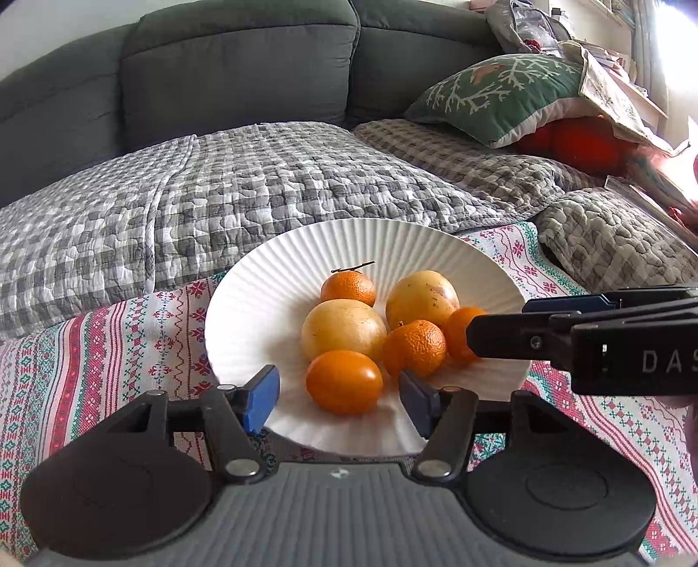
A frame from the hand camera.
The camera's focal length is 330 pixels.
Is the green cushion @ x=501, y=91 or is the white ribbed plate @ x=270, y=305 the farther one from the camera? Looks like the green cushion.
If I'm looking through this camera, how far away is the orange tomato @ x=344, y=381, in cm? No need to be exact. Somewhere near 15cm.
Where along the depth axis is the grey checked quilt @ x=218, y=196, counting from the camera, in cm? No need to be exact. It's about 30cm away.
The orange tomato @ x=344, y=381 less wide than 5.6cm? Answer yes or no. Yes.
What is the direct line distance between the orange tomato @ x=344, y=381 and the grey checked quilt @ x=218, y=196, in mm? That's roughly 241mm.
